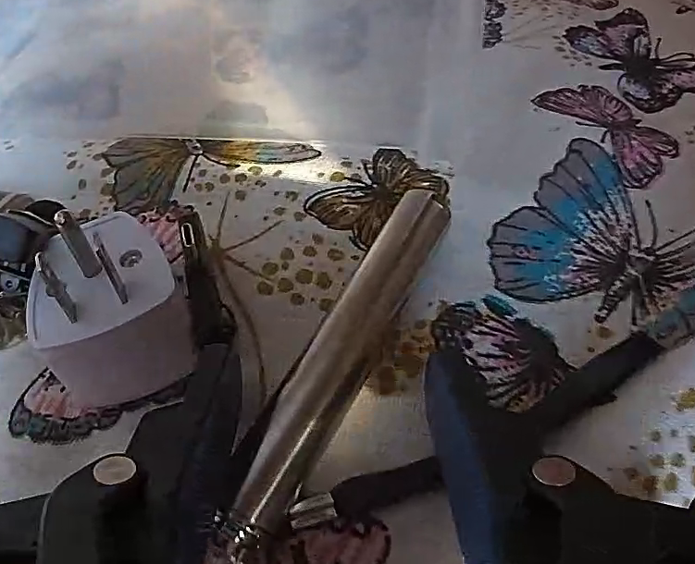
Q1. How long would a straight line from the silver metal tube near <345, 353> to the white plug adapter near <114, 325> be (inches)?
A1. approximately 1.9 inches

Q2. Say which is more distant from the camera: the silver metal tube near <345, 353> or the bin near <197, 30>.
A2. the bin

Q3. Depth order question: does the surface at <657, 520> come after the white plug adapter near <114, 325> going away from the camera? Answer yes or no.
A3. no

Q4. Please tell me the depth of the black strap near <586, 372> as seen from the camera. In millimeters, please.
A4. approximately 120 millimeters

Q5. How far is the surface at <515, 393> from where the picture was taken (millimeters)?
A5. approximately 125 millimeters

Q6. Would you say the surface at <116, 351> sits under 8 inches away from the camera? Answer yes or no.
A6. yes

